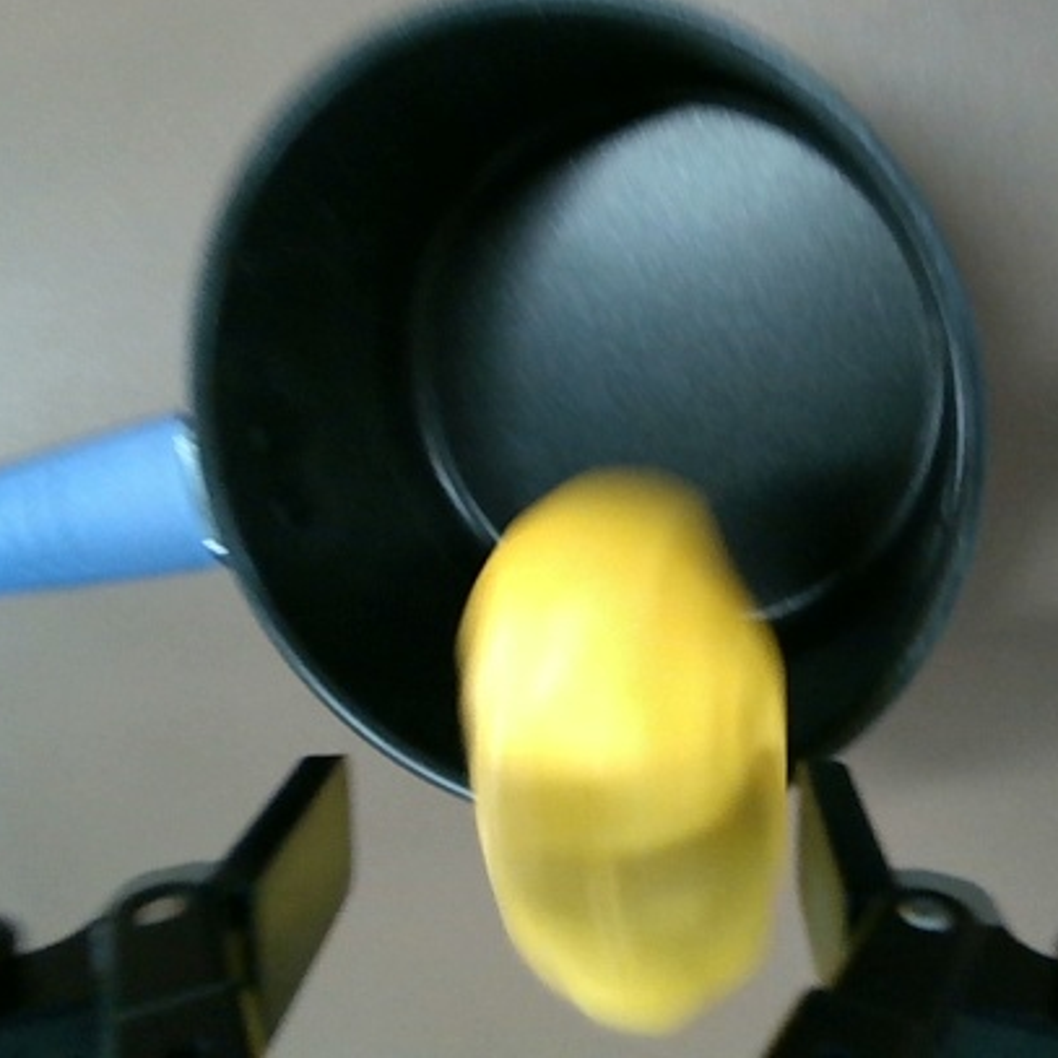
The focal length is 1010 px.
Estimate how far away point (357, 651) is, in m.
0.24
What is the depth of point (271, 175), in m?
0.22
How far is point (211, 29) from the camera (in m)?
0.30
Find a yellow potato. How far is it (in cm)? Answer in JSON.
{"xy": [617, 656], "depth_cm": 16.2}
